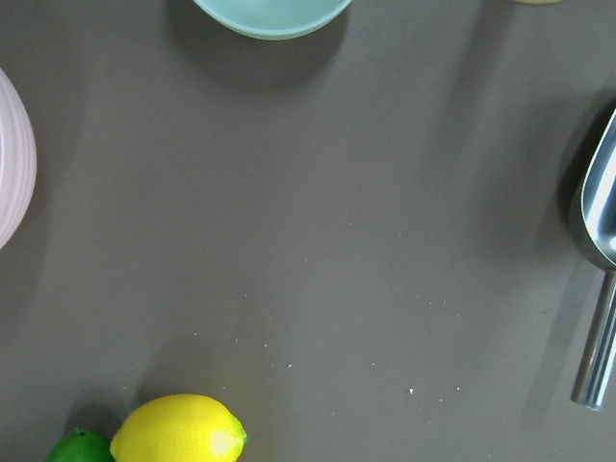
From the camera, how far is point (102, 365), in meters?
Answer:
0.347 m
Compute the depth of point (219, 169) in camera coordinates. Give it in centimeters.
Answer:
33.9 cm
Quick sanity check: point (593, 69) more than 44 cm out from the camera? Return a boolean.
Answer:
False
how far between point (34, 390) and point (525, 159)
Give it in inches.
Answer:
16.6 in
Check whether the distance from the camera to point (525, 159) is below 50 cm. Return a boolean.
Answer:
True
